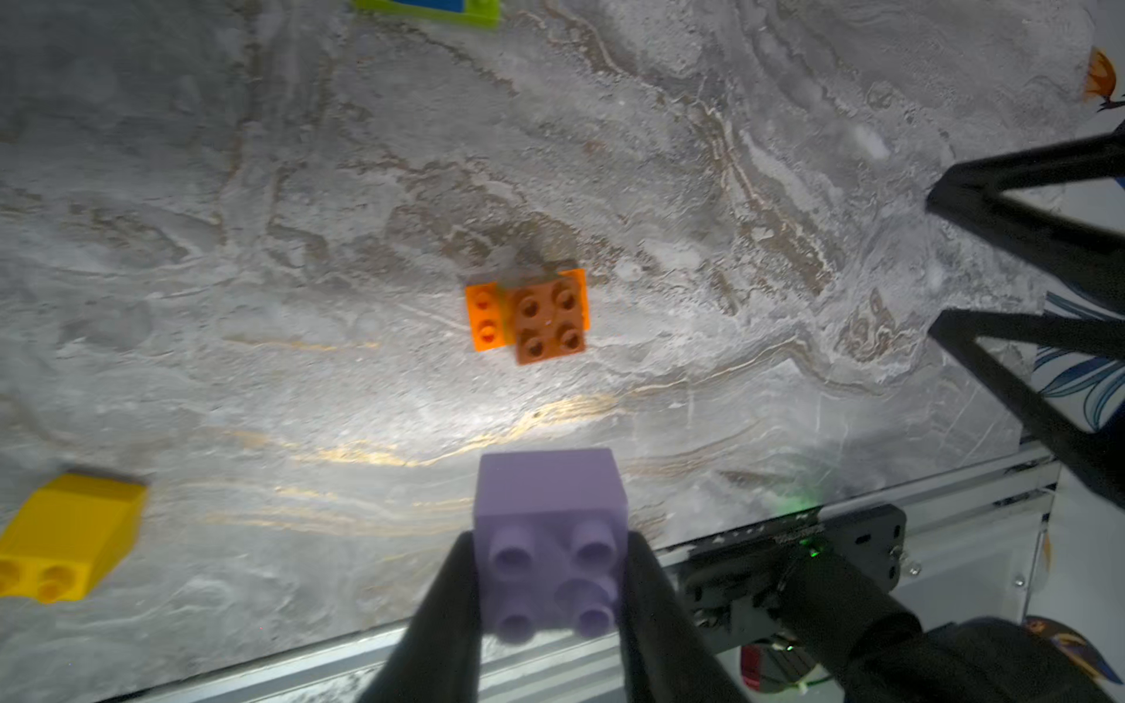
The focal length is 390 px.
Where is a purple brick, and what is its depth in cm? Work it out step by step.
Location: (552, 506)
Opposite edges: (475, 549), (626, 542)
Size in the image = √((626 - 475)² + (549 - 542)²) = 151 px
Actual size ≈ 3.0 cm
Distance = focal length × actual size / size in the image = 390 × 3.0 / 151 = 7.7 cm
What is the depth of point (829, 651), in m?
0.235
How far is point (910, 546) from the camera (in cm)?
32.8
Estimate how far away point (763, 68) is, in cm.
21.9
